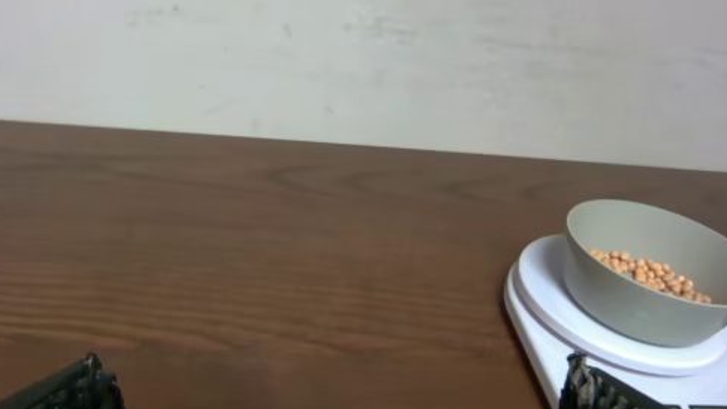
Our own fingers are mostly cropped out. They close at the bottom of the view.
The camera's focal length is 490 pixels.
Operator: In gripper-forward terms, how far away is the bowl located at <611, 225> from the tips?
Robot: 25.6 centimetres
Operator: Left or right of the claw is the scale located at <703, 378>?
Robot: right
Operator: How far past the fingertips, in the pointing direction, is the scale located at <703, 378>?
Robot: 15.8 centimetres
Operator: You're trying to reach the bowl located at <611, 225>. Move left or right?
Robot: right
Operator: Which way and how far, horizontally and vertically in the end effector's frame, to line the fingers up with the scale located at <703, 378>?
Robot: 22.7 centimetres to the right, then 15.0 centimetres down
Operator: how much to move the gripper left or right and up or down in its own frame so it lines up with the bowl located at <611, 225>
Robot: 20.2 centimetres to the right, then 9.2 centimetres down
